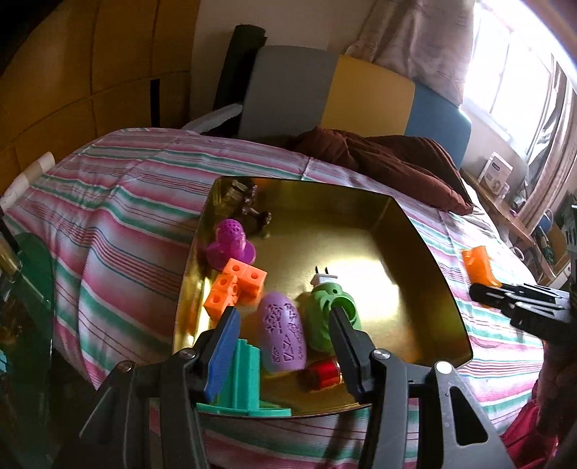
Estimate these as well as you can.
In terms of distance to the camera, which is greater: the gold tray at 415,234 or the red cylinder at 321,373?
The gold tray is further.
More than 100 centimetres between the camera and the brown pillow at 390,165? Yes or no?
no
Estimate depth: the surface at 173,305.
The camera is 0.205 metres from the surface at 173,305.
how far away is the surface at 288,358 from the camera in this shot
Around 0.160 metres.
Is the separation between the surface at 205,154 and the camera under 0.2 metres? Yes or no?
no
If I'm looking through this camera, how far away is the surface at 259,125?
Approximately 0.920 metres.
